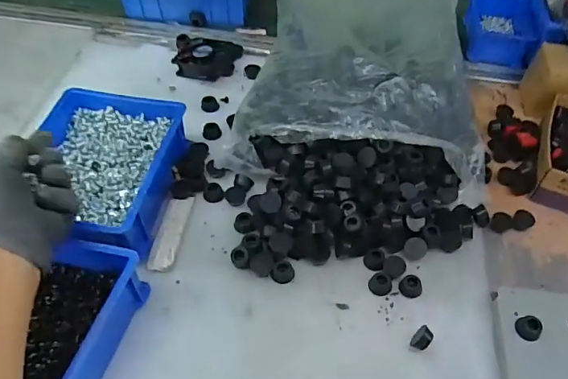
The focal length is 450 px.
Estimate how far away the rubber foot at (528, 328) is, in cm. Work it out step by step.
Endpoints: (514, 328), (542, 328)
Real size ≈ 2.8 cm
Size in pixels = 542 - 514 = 28 px
Distance = focal length × real size / size in pixels = 450 × 2.8 / 28 = 45.0 cm
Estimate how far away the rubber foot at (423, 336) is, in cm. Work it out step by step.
Endpoints: (428, 326), (411, 348)
Real size ≈ 2.7 cm
Size in pixels = √((428 - 411)² + (348 - 326)²) = 28 px
Distance = focal length × real size / size in pixels = 450 × 2.7 / 28 = 43.4 cm
